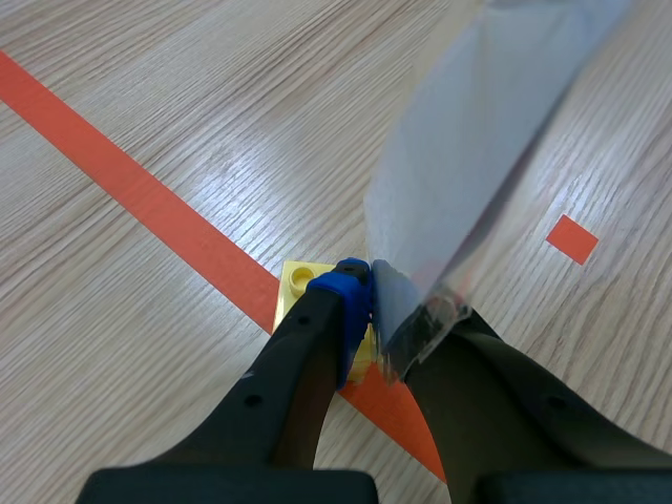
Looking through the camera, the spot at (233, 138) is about 22 centimetres away.
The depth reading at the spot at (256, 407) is 7 centimetres.
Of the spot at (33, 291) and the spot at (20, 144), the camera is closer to the spot at (33, 291).
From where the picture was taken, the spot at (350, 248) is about 20 centimetres away.
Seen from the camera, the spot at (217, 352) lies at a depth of 17 centimetres.
